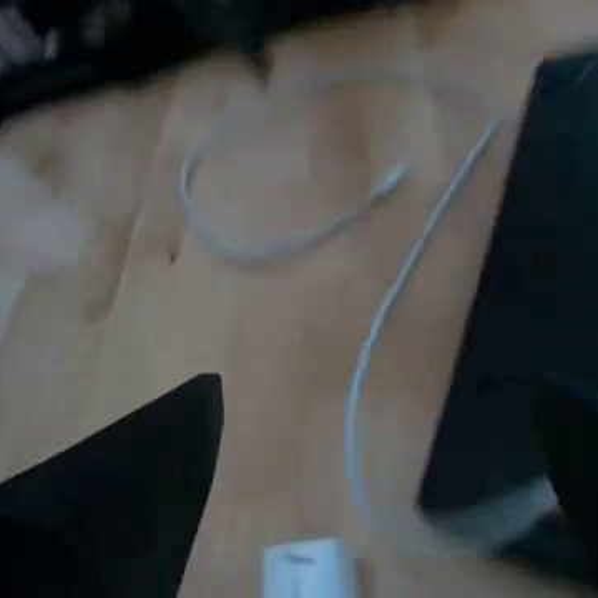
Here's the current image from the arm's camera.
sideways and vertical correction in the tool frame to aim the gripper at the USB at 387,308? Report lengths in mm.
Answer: right: 22, down: 45
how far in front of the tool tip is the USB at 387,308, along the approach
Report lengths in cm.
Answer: 16.3
